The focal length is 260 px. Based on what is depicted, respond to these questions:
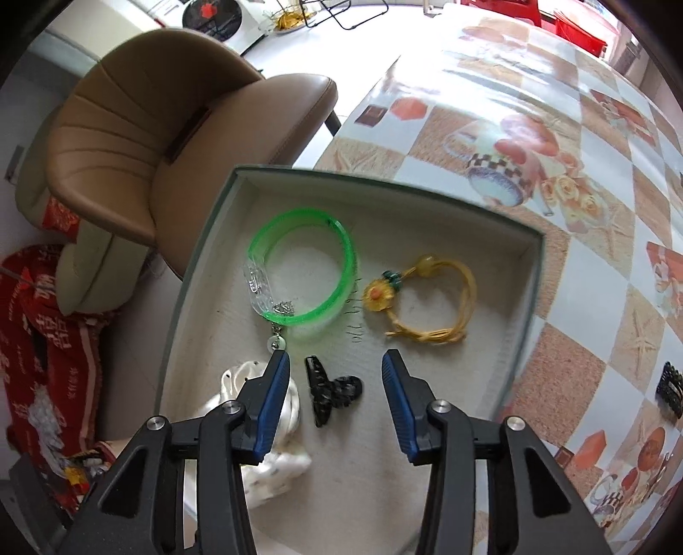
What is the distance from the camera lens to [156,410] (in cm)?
16.8

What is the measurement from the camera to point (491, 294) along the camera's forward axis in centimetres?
13.2

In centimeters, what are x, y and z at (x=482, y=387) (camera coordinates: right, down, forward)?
(8.4, 5.5, 12.6)

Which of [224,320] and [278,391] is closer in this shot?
[278,391]

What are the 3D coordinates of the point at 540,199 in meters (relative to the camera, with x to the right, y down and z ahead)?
(0.141, -0.064, 0.131)

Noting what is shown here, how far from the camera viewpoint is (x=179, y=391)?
0.182m

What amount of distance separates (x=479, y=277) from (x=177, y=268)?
465 millimetres

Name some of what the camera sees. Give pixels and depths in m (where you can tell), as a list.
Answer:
- patterned table (576,128)
- tray (377,477): 0.135 m
- bangle (305,267)

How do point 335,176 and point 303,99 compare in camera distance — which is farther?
point 303,99

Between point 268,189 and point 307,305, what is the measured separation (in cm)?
9.3

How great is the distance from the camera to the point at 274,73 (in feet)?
3.674

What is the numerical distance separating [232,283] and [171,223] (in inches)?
14.79

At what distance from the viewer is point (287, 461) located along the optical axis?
133 millimetres

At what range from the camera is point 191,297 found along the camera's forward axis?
6.93 inches

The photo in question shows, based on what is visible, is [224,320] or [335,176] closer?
[335,176]

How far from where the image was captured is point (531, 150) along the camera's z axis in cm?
13.5

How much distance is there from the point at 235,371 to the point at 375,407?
0.310 ft

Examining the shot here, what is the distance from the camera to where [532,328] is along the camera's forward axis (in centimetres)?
12.5
